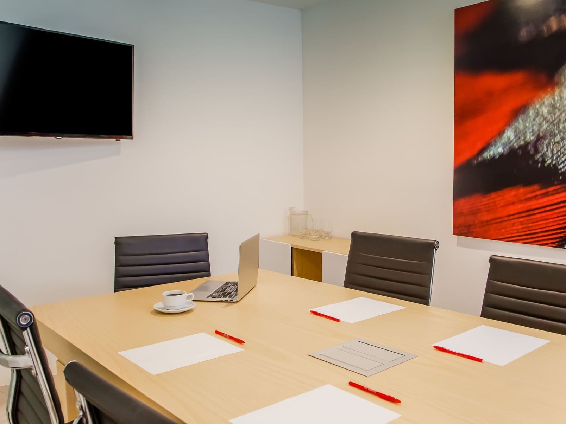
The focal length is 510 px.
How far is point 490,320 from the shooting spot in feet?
6.59

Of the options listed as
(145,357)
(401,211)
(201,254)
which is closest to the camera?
(145,357)

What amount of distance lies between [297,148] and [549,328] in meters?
3.08

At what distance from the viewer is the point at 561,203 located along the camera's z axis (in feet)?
9.64

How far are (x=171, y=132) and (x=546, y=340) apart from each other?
3029mm

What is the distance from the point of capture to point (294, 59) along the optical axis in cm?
469

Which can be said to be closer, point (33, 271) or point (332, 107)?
point (33, 271)

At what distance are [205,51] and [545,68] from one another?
250cm

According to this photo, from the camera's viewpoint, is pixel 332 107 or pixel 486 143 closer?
pixel 486 143

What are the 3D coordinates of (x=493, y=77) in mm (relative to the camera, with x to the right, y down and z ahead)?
(1342, -855, 3217)

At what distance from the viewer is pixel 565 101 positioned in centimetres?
288

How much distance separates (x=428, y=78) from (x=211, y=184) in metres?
1.88

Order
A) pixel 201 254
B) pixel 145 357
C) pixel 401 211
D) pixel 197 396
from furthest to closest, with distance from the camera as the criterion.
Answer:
pixel 401 211, pixel 201 254, pixel 145 357, pixel 197 396

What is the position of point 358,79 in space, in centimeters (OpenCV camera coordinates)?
(63, -110, 421)

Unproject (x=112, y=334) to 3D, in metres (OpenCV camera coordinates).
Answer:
(-0.65, 0.47, 1.93)

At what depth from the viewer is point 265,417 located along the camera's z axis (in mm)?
1263

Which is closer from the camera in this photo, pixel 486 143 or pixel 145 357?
pixel 145 357

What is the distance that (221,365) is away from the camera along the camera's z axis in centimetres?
161

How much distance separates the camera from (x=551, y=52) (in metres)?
2.92

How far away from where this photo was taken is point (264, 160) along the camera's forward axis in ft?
14.8

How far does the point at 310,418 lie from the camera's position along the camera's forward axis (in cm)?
125

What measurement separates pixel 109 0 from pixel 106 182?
4.23 ft

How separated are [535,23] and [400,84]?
107 centimetres
